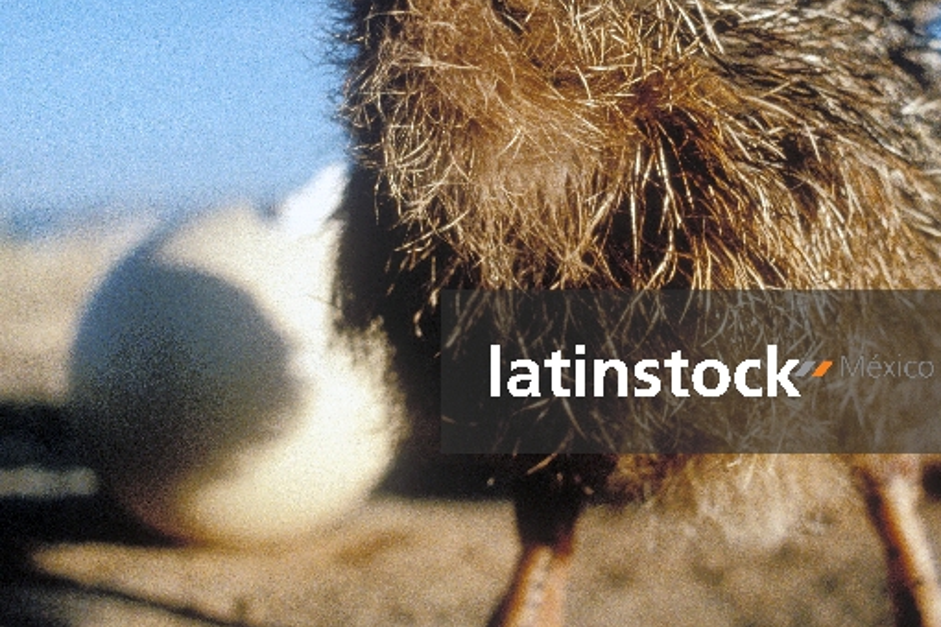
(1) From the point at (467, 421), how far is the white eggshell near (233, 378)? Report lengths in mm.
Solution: 104 mm
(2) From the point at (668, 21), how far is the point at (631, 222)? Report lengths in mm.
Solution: 62 mm
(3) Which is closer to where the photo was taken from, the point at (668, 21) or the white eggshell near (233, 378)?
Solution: the point at (668, 21)
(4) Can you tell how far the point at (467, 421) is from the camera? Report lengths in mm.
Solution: 461 mm
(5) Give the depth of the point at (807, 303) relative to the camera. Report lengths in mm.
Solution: 431 mm
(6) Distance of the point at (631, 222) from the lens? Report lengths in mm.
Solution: 422 mm
